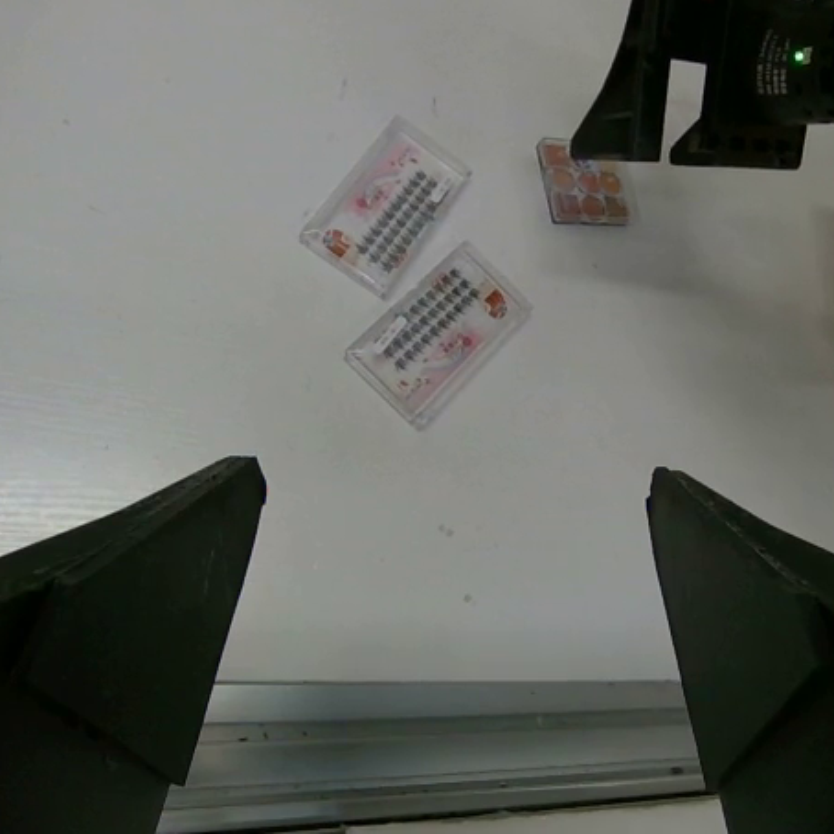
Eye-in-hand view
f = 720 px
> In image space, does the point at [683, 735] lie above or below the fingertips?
below
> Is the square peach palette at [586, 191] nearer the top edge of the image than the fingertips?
yes
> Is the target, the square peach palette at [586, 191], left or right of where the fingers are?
right
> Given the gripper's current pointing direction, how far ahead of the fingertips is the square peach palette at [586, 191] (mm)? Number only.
375
